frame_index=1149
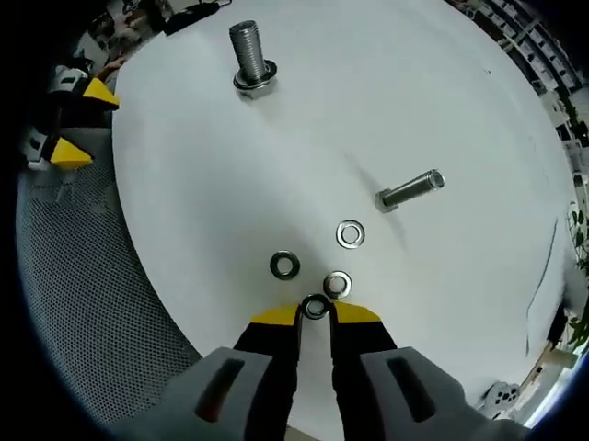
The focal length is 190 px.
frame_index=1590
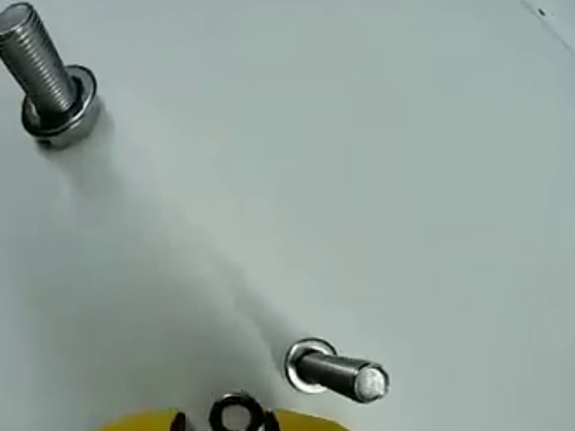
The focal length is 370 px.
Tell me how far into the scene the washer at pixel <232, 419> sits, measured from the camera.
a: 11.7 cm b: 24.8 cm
a
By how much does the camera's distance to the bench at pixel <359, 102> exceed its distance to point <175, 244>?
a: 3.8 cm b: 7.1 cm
a
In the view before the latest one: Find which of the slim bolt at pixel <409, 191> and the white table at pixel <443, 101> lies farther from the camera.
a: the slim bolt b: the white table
b
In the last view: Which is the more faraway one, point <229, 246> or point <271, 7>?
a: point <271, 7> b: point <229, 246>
a
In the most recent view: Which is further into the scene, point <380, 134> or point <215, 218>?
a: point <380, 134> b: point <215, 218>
a
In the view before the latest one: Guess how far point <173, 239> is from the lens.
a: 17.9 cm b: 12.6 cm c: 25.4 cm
b
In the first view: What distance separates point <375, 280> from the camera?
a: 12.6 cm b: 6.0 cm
a
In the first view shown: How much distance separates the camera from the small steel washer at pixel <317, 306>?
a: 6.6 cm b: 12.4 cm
b
